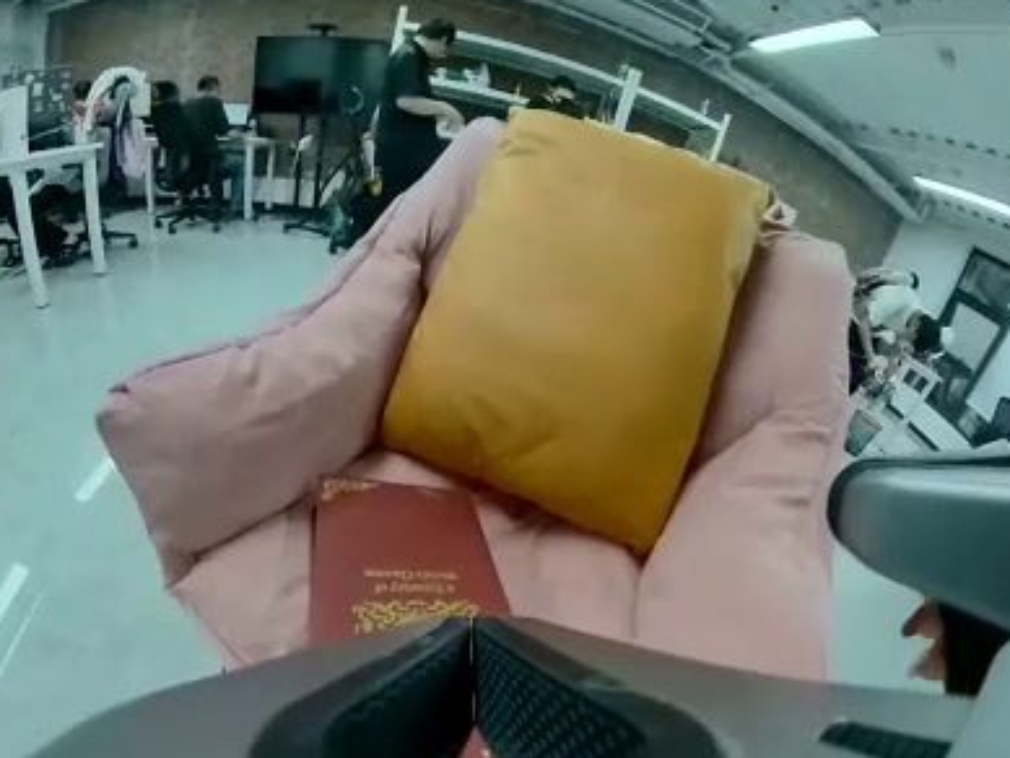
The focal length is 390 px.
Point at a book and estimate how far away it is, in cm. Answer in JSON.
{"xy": [395, 554], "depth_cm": 34.0}
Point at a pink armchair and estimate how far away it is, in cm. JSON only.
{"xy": [221, 437], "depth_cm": 29.1}
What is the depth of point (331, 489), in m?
0.38
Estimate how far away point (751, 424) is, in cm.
40.5
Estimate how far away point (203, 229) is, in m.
2.66
